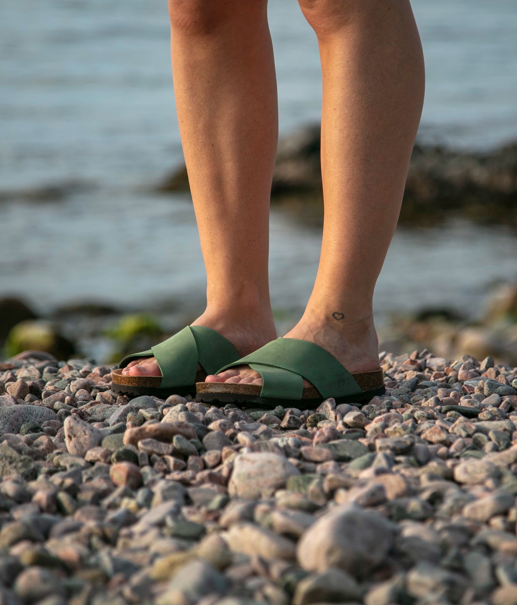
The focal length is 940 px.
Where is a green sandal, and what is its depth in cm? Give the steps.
Position in the image: (290, 376)
Edge pixels: (196, 385), (381, 376)
Size in the image = √((381 - 196)² + (385 - 376)²) = 185 px
Real size ≈ 24.0 cm
Distance from the camera = focal length · real size / size in the image = 940 · 24.0 / 185 = 121.9 cm
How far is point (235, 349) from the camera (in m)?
1.332
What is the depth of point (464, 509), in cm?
90.1
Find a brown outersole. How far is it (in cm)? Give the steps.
Position in the image: (308, 393)
Edge pixels: (196, 395), (384, 388)
Size in the image = √((384 - 196)² + (395 - 388)²) = 188 px
Real size ≈ 24.5 cm
Distance from the camera = focal length · real size / size in the image = 940 · 24.5 / 188 = 122.5 cm
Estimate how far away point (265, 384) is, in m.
1.192
